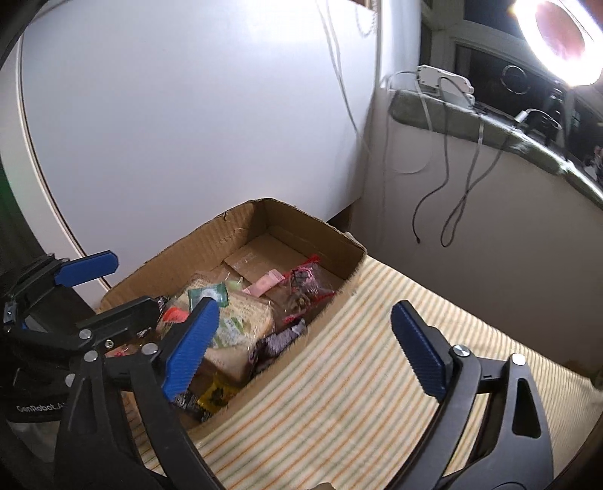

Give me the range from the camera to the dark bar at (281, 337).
The dark bar at (281, 337) appears at a camera distance of 16.6 centimeters.

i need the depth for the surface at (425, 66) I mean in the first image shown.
The scene depth at the surface at (425, 66) is 37.2 centimeters.

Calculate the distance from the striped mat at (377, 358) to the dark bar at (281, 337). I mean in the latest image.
distance from the striped mat at (377, 358) to the dark bar at (281, 337) is roughly 10.5 centimeters

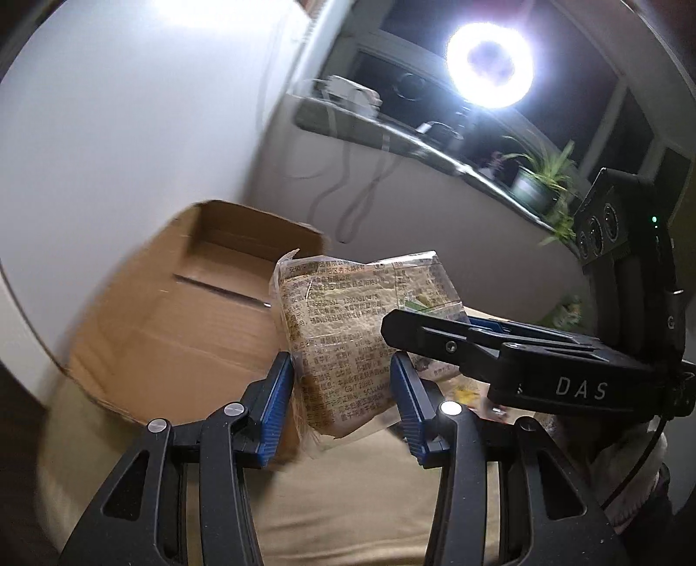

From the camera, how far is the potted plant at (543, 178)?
The estimated depth of the potted plant at (543, 178) from the camera is 59.1 centimeters.

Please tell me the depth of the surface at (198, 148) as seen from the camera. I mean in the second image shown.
The surface at (198, 148) sits 28.6 centimeters from the camera.

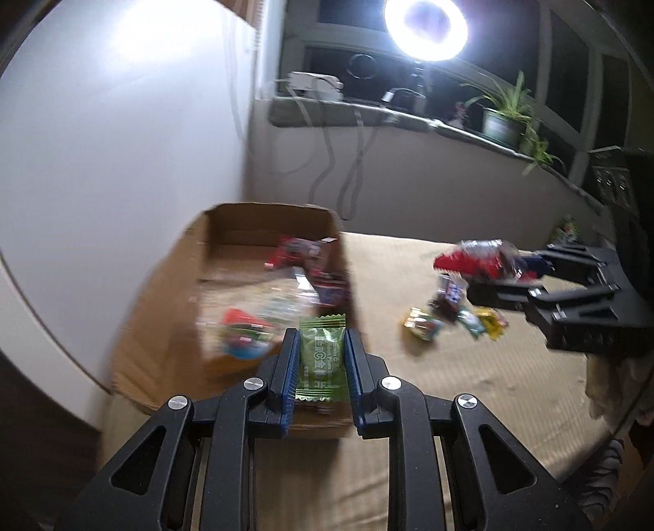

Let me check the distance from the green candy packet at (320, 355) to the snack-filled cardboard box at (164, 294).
The distance from the green candy packet at (320, 355) to the snack-filled cardboard box at (164, 294) is 16.3 centimeters.

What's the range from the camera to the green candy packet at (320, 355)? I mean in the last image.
The estimated depth of the green candy packet at (320, 355) from the camera is 11.6 centimeters.

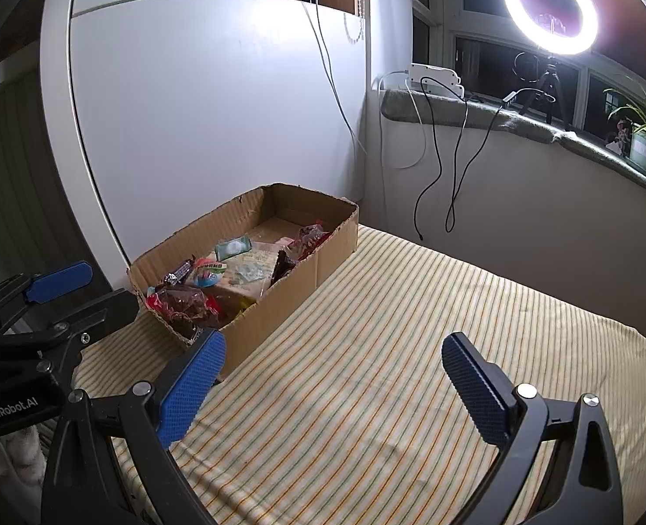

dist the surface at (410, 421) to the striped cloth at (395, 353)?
The surface at (410, 421) and the striped cloth at (395, 353) are 7.0 centimeters apart.

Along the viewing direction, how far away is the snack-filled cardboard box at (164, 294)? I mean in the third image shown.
The scene depth at the snack-filled cardboard box at (164, 294) is 19.4 centimeters.

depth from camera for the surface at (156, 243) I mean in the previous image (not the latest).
Measured from the camera, the surface at (156, 243) is 24.8 centimeters away.

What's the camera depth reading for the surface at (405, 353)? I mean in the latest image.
By my estimate, the surface at (405, 353) is 23.6 centimeters from the camera.

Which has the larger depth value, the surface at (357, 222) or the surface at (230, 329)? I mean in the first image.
For the surface at (357, 222) versus the surface at (230, 329), the deeper object is the surface at (357, 222).

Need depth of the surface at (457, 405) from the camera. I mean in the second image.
The z-distance from the camera to the surface at (457, 405) is 7.6 centimeters.

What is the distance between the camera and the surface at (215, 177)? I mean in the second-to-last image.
The depth of the surface at (215, 177) is 40.7 centimeters.

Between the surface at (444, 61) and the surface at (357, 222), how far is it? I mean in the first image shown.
The real-world distance between the surface at (357, 222) and the surface at (444, 61) is approximately 96.6 centimeters.

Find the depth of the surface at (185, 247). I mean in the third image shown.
The camera's distance to the surface at (185, 247) comes out to 24.1 centimeters.

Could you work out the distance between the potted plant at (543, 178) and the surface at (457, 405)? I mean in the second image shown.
The distance of the potted plant at (543, 178) from the surface at (457, 405) is about 85.2 centimeters.

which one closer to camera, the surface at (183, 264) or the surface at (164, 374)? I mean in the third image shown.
Of the two, the surface at (183, 264) and the surface at (164, 374), the one nearest the camera is the surface at (164, 374).

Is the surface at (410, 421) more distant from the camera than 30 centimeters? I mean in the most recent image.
Nope.

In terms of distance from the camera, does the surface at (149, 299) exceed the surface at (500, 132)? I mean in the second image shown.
Nope.

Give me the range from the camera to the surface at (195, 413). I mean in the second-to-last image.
By my estimate, the surface at (195, 413) is 6.3 centimeters from the camera.

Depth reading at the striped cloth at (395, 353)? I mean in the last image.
Looking through the camera, the striped cloth at (395, 353) is about 23.7 centimeters away.

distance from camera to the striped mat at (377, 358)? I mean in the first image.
The estimated depth of the striped mat at (377, 358) from the camera is 19.8 centimeters.

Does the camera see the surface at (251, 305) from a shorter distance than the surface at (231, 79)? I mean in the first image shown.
Yep.

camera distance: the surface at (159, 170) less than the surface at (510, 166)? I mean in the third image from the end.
Yep.

